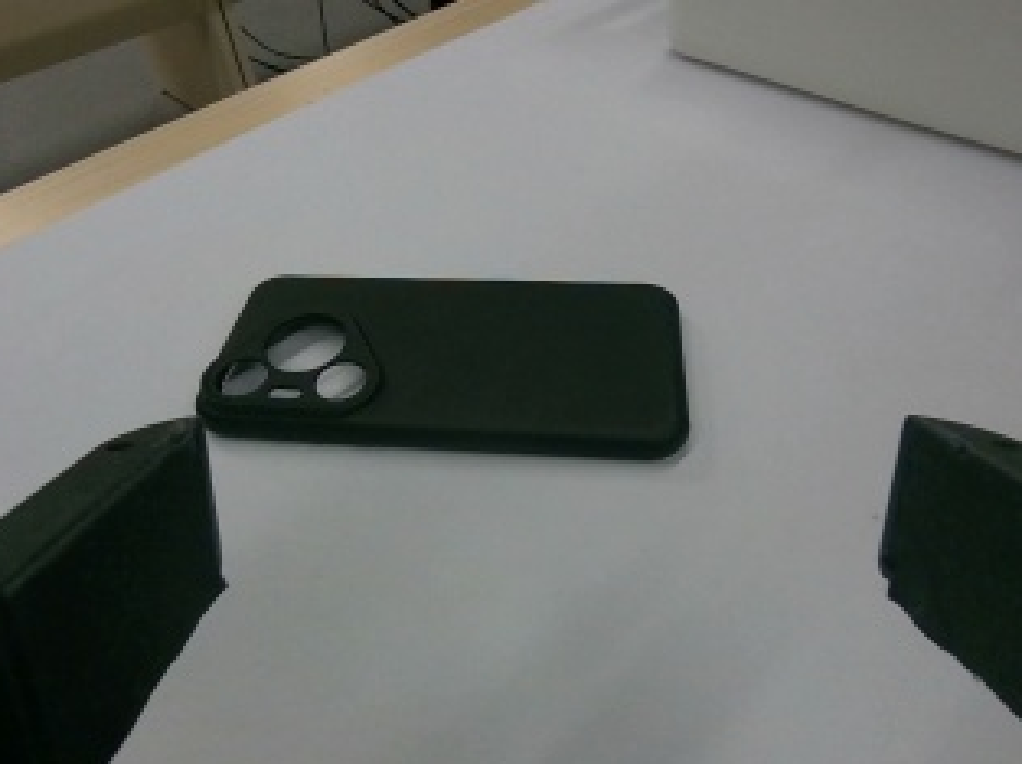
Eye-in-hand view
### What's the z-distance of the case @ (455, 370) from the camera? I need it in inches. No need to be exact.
That's 9 in.

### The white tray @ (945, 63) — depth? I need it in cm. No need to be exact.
Close to 32 cm.

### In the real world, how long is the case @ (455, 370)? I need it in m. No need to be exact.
Best guess, 0.16 m.

